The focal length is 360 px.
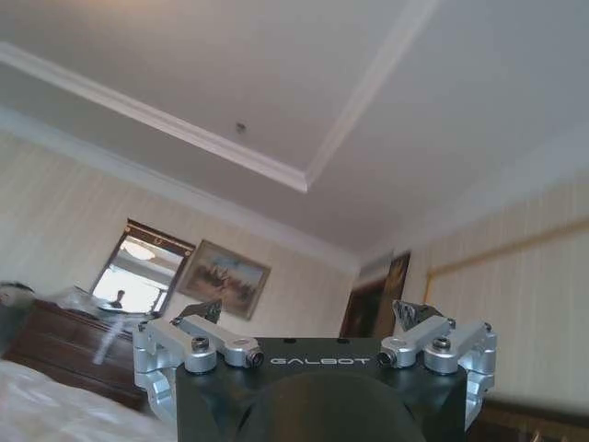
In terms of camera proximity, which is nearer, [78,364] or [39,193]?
[78,364]

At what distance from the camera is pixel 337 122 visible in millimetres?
2501

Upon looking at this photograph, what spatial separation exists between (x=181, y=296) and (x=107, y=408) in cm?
223.3

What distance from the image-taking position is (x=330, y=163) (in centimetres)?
277.4

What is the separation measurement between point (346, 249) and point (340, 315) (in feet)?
2.465

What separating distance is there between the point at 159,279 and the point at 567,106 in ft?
11.402

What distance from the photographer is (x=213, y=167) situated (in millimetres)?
3450

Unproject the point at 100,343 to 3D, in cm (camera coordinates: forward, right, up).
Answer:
(295.9, -156.1, -99.6)

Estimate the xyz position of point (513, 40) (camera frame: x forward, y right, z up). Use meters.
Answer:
(1.519, 0.956, 0.782)

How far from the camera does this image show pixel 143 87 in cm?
290.1

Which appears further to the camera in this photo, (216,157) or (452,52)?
(216,157)

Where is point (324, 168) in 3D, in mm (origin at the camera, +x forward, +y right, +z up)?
(2846, 273, 437)

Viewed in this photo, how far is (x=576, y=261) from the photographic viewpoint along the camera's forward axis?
5.064 ft

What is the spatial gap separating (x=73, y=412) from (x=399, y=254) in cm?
270.3

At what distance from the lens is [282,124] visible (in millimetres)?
2738

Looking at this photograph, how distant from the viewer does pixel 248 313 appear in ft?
12.446

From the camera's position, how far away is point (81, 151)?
3932 millimetres

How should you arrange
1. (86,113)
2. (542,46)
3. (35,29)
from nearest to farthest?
(542,46) < (35,29) < (86,113)

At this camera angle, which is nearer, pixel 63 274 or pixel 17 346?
pixel 17 346

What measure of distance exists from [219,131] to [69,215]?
190.3cm

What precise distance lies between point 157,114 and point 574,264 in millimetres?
3088

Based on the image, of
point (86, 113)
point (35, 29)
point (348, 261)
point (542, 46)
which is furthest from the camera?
point (348, 261)

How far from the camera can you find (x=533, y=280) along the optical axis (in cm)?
172.3
